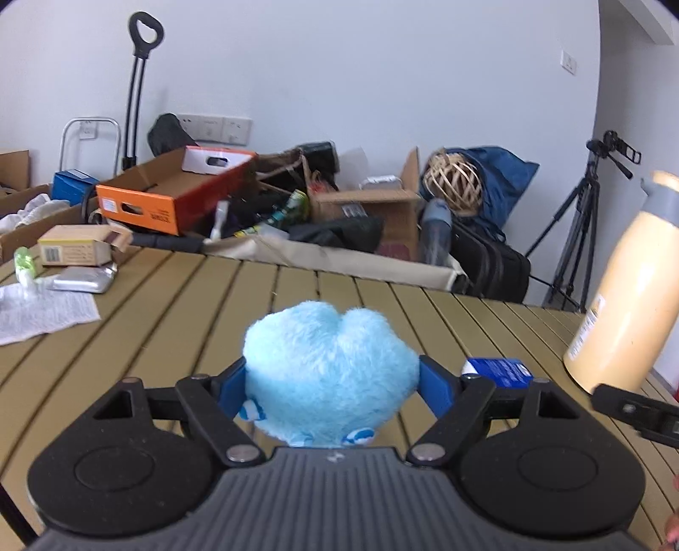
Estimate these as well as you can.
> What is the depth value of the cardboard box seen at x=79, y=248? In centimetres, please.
about 34.4 cm
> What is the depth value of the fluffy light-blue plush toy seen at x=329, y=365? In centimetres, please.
about 11.4 cm
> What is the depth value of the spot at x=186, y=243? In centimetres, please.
about 51.3 cm
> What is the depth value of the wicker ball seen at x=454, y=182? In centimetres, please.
about 88.4 cm
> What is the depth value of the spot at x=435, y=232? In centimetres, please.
about 67.5 cm
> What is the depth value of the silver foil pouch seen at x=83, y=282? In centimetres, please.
about 30.9 cm
